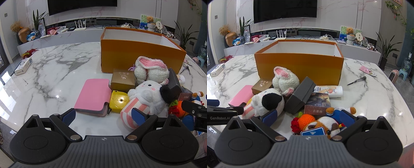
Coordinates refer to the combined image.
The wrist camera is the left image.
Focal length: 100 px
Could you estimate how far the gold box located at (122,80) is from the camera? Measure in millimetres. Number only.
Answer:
227
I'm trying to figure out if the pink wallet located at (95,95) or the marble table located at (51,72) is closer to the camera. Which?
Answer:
pink wallet
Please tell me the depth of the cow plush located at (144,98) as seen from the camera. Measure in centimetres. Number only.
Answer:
15.9
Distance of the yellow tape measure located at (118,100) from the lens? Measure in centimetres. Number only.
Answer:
21.3
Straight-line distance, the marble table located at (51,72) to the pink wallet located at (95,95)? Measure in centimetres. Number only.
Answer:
22.5
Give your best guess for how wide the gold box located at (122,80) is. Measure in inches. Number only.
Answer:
2.3
